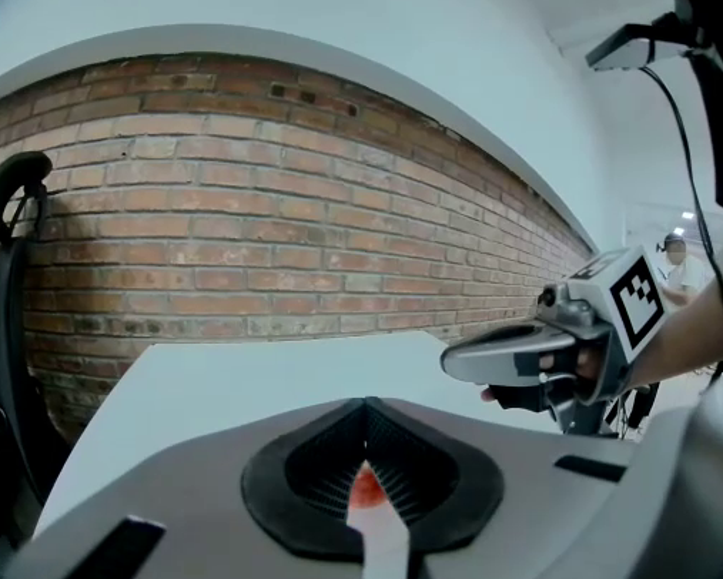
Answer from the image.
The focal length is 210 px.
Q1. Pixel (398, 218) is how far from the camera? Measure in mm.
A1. Approximately 612 mm.

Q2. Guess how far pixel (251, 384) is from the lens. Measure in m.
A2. Approximately 0.356 m.

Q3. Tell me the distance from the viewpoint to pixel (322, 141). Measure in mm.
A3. Approximately 478 mm.

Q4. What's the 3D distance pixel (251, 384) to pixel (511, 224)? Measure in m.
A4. Approximately 1.149 m.

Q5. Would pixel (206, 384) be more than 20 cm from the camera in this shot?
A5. Yep.

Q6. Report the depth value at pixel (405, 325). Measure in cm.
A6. Approximately 70.5 cm.

